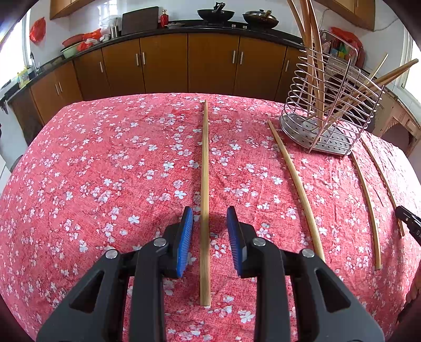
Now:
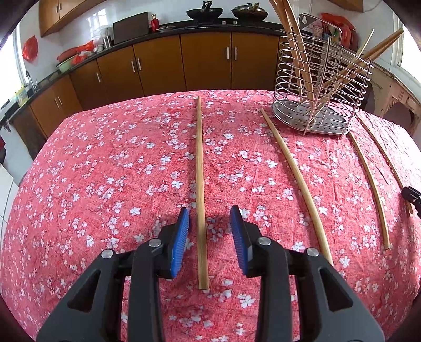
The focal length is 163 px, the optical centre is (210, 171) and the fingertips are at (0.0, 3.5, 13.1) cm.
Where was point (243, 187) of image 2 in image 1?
[249, 203]
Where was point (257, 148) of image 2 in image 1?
[264, 162]
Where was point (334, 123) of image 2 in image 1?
[338, 142]
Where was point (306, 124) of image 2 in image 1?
[313, 142]
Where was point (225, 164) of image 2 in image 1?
[231, 176]
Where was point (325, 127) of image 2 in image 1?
[329, 146]
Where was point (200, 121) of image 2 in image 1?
[206, 127]
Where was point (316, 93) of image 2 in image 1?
[327, 113]
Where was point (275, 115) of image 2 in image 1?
[282, 128]
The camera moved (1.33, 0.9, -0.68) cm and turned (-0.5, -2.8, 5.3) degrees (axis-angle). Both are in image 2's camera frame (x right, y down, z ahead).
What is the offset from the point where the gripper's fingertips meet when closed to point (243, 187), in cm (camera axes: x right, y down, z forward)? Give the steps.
In image 1: (249, 203)
Lens distortion: small
With the camera's turn undone = (249, 203) rotated by (0.5, 2.8, -5.3) degrees = (260, 198)
Parallax in x = 260 - 243 = 17 px
Pixels from centre = 260 - 210 = 50 px
Depth = (focal length * move right - pixels from centre * move ahead) / parallax = (163 * 1.33 - 50 * (-0.68)) / 17 = (216.79 - (-34)) / 17 = 250.79 / 17 = 14.8 cm
Right of the camera ≈ 3.1 cm
Down from the camera ≈ 1.6 cm
Offset = (right, down, depth) - fingertips = (3.1, 1.6, 14.8) - (0.0, 3.5, 13.1) = (3.1, -1.9, 1.7) cm
Between the fingers? no
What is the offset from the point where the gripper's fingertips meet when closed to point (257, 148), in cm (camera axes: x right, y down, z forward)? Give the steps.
In image 1: (264, 162)
Lens distortion: small
With the camera's turn undone = (264, 162) rotated by (0.5, 2.8, -5.3) degrees = (272, 155)
Parallax in x = 272 - 257 = 15 px
Pixels from centre = 272 - 210 = 62 px
Depth = (focal length * move right - pixels from centre * move ahead) / parallax = (163 * 1.33 - 62 * (-0.68)) / 15 = (216.79 - (-42.16)) / 15 = 258.95 / 15 = 17.3 cm
Right of the camera ≈ 5.3 cm
Down from the camera ≈ -2.5 cm
Offset = (right, down, depth) - fingertips = (5.3, -2.5, 17.3) - (0.0, 3.5, 13.1) = (5.3, -6.0, 4.2) cm
Between the fingers? no
